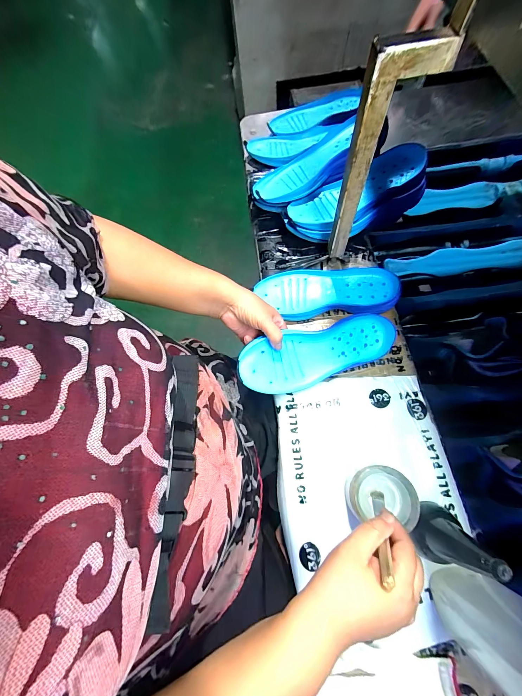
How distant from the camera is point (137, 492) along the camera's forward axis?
0.641 ft

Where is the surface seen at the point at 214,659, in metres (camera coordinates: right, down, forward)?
(-0.041, 0.275, 0.244)

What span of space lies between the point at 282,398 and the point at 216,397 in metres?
0.161

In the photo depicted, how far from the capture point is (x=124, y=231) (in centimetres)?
37.0

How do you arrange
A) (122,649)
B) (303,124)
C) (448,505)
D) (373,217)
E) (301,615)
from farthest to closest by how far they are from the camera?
(303,124) > (373,217) > (448,505) > (301,615) > (122,649)

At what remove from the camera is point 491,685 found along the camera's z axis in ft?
1.093

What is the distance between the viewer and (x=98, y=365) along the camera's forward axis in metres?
0.188

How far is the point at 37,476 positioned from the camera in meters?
0.150

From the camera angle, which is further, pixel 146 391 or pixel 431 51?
pixel 431 51

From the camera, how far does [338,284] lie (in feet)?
1.729

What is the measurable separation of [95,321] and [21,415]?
3.27 inches

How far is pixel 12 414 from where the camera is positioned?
0.145 metres

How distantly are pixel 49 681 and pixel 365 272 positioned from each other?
1.865ft

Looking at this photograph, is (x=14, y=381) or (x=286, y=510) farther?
(x=286, y=510)

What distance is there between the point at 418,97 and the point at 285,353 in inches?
34.81

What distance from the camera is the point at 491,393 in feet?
1.621

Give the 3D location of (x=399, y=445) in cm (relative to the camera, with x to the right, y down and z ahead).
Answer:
(21.6, 15.3, 43.1)

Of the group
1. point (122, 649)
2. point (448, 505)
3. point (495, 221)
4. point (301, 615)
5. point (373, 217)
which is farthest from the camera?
point (495, 221)

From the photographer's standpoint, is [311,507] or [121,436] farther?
[311,507]

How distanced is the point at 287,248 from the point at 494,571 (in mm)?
555

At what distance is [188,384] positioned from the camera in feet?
1.056

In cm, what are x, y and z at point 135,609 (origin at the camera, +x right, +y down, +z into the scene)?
(-8.4, 17.5, 18.5)

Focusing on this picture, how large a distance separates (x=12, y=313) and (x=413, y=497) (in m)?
0.451
